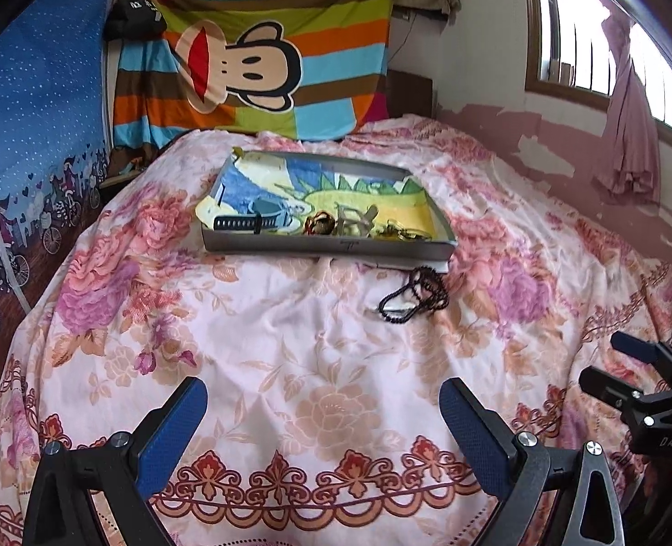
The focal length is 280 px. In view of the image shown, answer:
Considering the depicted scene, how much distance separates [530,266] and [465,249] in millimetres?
124

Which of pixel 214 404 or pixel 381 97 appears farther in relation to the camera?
pixel 381 97

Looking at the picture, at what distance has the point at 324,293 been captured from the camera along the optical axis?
28.4cm

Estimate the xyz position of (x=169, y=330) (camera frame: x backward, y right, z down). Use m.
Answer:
(-0.206, -0.143, 0.046)

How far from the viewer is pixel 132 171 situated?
37.12 inches

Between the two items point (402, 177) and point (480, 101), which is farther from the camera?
point (480, 101)

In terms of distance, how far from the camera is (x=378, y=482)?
4.51 inches

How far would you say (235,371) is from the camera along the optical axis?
207 mm

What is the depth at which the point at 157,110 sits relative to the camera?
3.166 ft

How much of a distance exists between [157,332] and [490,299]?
0.36 meters

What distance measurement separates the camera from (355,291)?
0.32m

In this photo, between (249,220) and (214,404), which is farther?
(249,220)

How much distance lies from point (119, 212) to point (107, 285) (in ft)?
0.71

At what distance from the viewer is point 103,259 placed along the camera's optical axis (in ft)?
1.00

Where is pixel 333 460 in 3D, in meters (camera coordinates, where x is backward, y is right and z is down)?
(-0.136, -0.001, 0.108)

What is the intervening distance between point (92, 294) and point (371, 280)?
1.162 ft

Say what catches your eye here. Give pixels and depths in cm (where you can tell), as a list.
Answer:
- flowered bed (283, 357): 22.9 cm
- grey tray (328, 246): 34.7 cm
- watch (256, 220): 30.6 cm
- black bead necklace (415, 293)

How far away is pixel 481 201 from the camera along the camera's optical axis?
603mm
